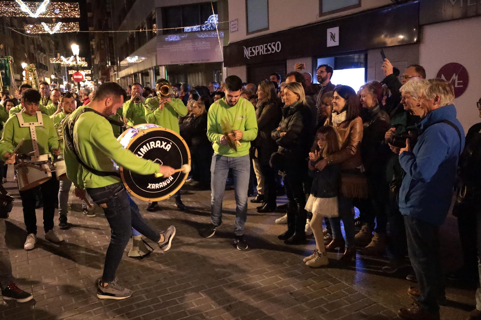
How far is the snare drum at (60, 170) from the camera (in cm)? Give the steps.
Endpoints: (58, 156), (63, 180)
True size ≈ 34.7 cm
Size in pixels = √((63 − 58)² + (180 − 156)²) = 25 px
Focal length ≈ 390 px
Depth = focal length × true size ÷ size in pixels = 390 × 34.7 ÷ 25 = 541.3 cm
